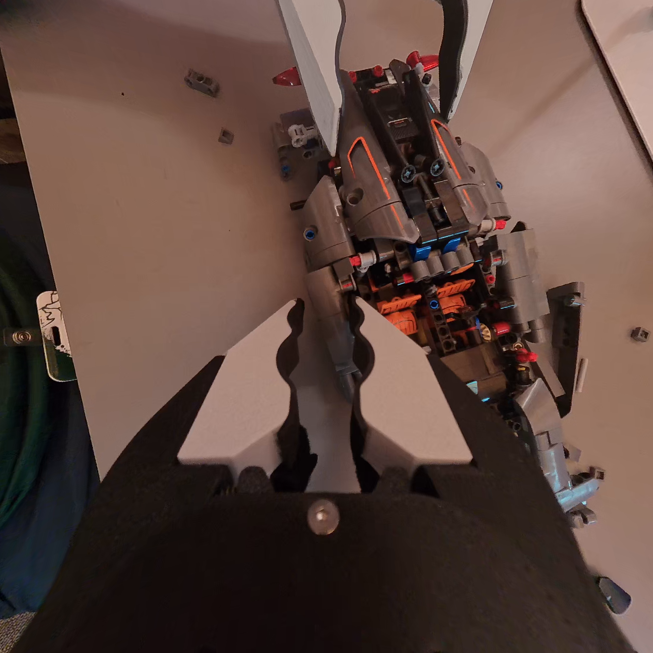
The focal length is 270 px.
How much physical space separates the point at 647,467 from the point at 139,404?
33.5cm

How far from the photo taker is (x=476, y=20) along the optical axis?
11.4cm

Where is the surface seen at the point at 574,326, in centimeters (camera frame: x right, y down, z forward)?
(16.1, 0.0, 17.8)

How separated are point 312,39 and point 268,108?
115mm

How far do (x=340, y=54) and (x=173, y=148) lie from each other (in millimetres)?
147

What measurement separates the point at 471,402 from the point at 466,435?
0.01 meters

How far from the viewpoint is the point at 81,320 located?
0.18 m

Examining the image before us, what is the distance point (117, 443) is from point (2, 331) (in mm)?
110

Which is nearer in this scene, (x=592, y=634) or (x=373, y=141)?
(x=592, y=634)

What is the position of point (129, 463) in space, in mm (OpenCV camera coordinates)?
(-44, 31, 61)

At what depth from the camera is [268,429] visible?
0.225 feet

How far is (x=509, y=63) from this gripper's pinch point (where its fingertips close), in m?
0.25

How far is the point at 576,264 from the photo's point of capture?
0.20 m

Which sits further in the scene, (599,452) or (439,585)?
(599,452)

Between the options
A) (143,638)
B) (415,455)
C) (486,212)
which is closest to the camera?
(143,638)

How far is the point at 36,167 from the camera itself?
0.19m

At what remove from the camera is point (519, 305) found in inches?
5.70

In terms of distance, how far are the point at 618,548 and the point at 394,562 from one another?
9.55 inches

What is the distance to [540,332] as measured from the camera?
0.497 ft

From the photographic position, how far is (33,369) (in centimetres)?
19.6

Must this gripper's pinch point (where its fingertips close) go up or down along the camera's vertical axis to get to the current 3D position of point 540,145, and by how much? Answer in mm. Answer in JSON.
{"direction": "up", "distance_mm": 124}

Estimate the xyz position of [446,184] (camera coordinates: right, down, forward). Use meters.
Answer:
(0.058, -0.069, 0.133)

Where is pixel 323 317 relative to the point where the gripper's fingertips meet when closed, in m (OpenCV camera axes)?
(-0.002, 0.010, -0.013)

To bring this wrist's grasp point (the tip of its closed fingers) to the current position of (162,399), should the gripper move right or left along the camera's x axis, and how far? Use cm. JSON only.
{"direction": "left", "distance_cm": 10.5}

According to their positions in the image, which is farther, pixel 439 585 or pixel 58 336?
pixel 58 336

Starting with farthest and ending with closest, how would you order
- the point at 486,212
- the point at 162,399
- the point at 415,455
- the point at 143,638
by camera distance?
1. the point at 162,399
2. the point at 486,212
3. the point at 415,455
4. the point at 143,638

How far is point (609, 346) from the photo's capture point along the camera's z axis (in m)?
0.19
